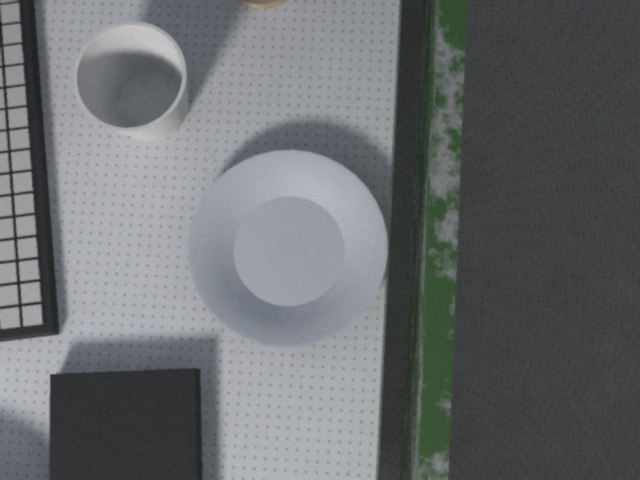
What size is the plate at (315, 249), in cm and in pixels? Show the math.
Actual size ≈ 16.4 cm
Edges: (188, 249), (387, 249)
Apparent size = 387 - 188 = 199 px
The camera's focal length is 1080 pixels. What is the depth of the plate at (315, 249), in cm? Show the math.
Depth = focal length * actual size / apparent size = 1080 * 16.4 / 199 = 89.0 cm
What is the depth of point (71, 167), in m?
0.932
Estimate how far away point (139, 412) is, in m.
0.872
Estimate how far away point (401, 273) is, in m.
1.593
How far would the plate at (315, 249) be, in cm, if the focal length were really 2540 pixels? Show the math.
Depth = focal length * actual size / apparent size = 2540 * 16.4 / 199 = 209.3 cm
